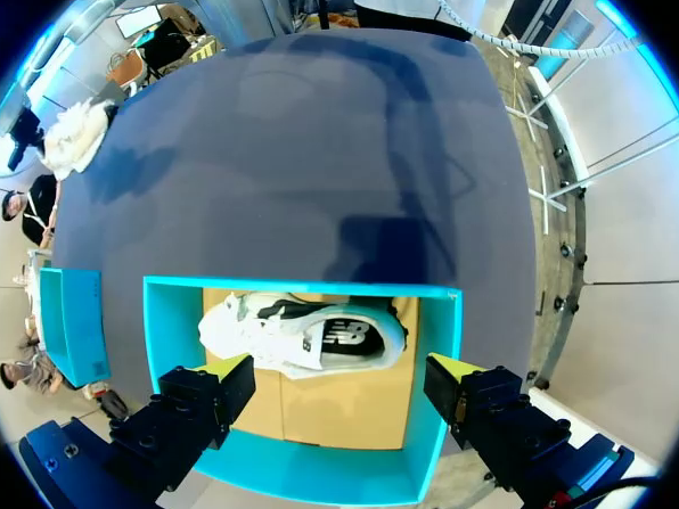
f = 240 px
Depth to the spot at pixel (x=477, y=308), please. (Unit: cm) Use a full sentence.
The spot at pixel (x=477, y=308) is at a depth of 33.3 cm.
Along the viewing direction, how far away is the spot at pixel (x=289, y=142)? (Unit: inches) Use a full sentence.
From the lens, the spot at pixel (x=289, y=142) is about 15.3 in away.
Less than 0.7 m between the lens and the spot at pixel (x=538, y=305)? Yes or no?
no
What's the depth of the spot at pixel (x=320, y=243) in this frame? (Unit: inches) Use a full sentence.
Seen from the camera, the spot at pixel (x=320, y=243) lies at a depth of 14.3 in.
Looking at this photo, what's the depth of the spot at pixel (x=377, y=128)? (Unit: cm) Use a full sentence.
The distance between the lens and the spot at pixel (x=377, y=128) is 37.8 cm.
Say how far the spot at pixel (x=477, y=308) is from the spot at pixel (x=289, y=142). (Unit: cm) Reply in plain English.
Straight-line distance, the spot at pixel (x=477, y=308) to the spot at pixel (x=289, y=142): 42.1 cm.
